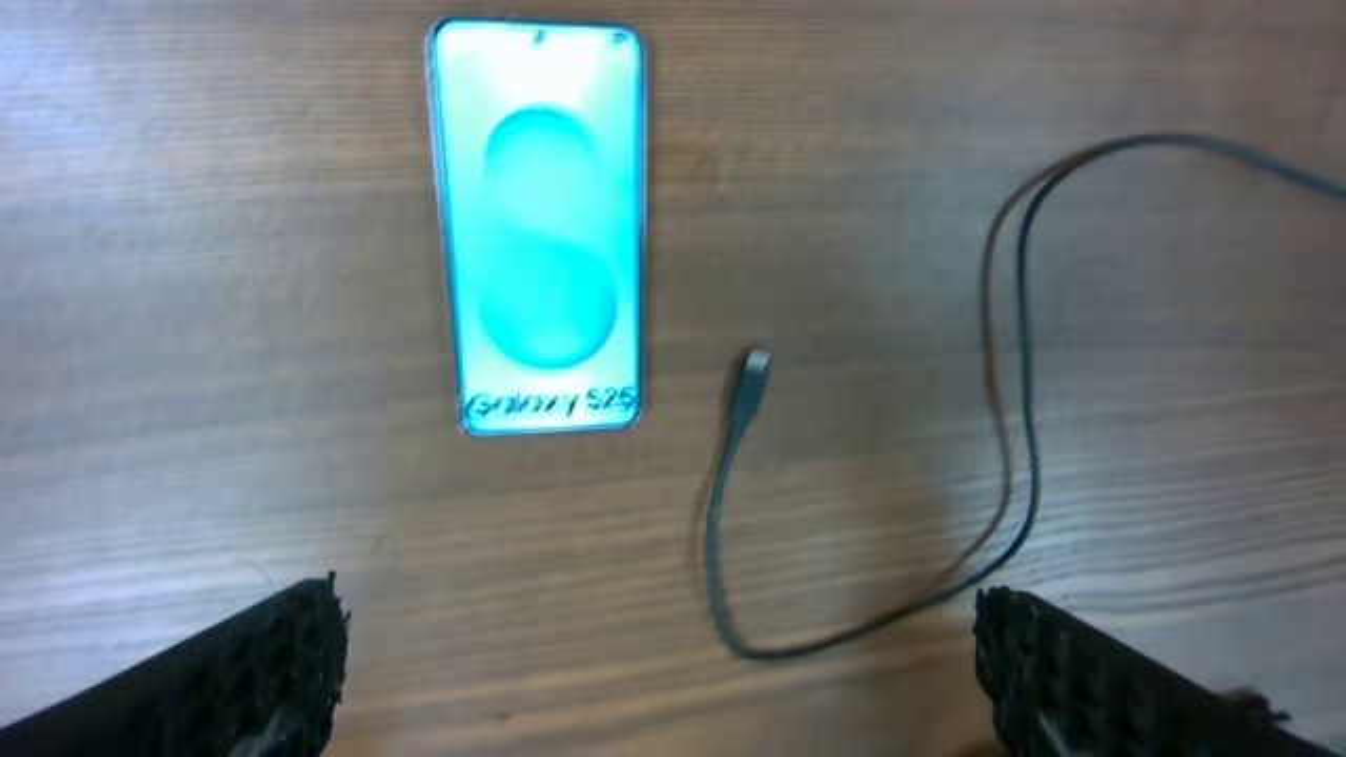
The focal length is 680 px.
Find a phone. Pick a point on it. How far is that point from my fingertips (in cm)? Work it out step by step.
Where the fingertips would meet: at (667, 622), depth ≈ 9.5 cm
Phone: at (535, 83), depth ≈ 22.8 cm
Ahead = object depth − fingertip depth = 22.8 − 9.5 = 13.3 cm
Right of the fingertips ≈ -4.6 cm
Down from the fingertips ≈ -13.4 cm
Distance = √(ahead² + right² + down²) = √(13.3² + (-4.6)² + (-13.4)²) = 19.4 cm
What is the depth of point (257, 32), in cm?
21.3
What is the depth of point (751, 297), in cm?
27.8
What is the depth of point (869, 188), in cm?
27.4
